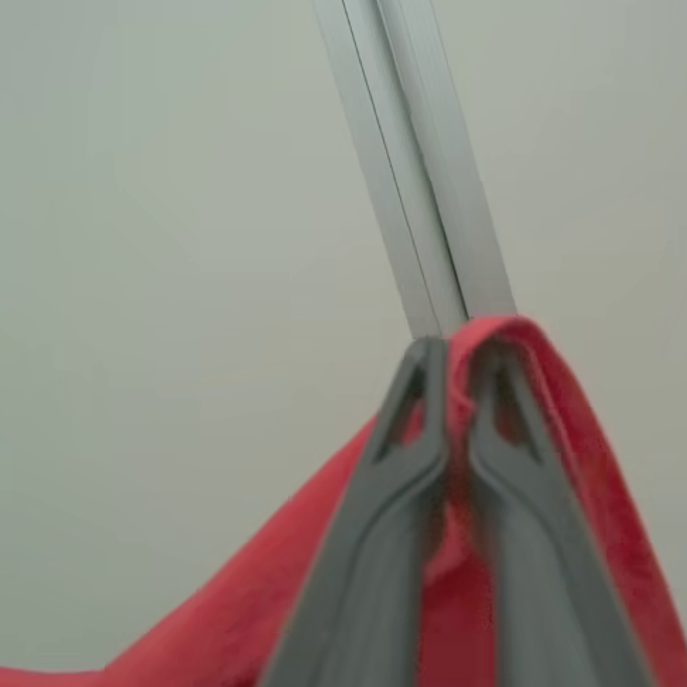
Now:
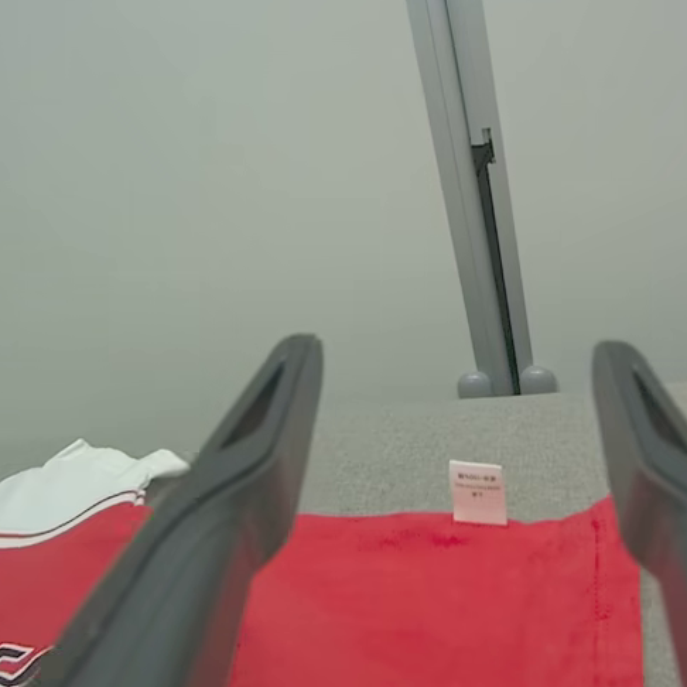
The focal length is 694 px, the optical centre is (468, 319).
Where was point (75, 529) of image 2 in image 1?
out of view
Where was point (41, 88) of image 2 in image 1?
out of view
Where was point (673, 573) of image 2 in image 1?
on the gripper
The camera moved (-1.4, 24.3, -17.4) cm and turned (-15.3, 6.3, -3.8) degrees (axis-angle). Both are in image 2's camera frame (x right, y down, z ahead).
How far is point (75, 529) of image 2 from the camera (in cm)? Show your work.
Same point in image 1: out of view, so can't triangulate
Estimated depth ≈ 38.0 cm
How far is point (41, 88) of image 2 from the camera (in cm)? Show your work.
Same point in image 1: out of view, so can't triangulate
Estimated depth ≈ 72.5 cm
